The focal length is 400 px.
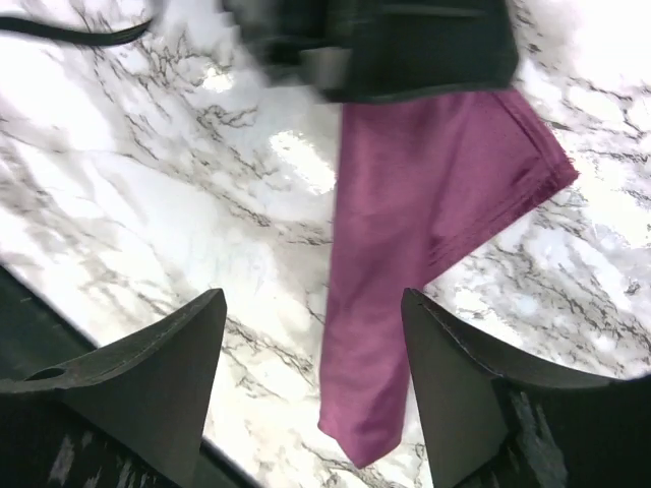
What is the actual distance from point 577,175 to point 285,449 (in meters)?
0.248

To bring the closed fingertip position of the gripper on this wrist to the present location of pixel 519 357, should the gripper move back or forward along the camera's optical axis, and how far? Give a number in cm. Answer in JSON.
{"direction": "back", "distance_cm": 6.7}

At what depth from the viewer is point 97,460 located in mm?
68

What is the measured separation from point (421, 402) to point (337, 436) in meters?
0.139

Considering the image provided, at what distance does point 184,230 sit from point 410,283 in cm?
13.6

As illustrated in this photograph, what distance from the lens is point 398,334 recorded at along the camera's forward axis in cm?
21.5

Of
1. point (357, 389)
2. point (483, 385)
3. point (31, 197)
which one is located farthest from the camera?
point (31, 197)

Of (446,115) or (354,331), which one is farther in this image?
(354,331)

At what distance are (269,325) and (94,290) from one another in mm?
133

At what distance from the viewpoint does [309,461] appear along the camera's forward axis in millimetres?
278

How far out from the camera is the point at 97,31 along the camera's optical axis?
0.212 metres

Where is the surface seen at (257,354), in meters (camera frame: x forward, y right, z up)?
(0.257, -0.045, -0.070)

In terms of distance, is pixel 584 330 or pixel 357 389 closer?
pixel 584 330

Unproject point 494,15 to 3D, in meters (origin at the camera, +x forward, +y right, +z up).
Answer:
(0.132, 0.056, 0.077)

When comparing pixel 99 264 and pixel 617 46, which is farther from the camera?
pixel 99 264

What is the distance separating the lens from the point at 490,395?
68mm

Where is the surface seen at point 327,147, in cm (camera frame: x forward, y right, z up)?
(20.0, -0.1, 4.9)

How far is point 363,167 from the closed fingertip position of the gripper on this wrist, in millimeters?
76

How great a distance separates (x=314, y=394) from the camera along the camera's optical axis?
0.256 meters

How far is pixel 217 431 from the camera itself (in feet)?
0.963

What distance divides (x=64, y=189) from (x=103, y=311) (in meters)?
0.088

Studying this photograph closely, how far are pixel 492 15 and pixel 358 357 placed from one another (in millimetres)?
168

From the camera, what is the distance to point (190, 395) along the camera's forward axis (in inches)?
4.38

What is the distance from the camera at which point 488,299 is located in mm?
204

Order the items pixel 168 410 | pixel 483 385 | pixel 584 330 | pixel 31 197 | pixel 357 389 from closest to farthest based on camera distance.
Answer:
1. pixel 483 385
2. pixel 168 410
3. pixel 584 330
4. pixel 357 389
5. pixel 31 197

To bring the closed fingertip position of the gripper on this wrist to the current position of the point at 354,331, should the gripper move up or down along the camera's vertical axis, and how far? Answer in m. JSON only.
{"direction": "down", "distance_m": 0.027}

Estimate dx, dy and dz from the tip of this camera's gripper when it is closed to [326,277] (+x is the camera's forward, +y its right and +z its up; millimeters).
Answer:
(74, 5, 2)
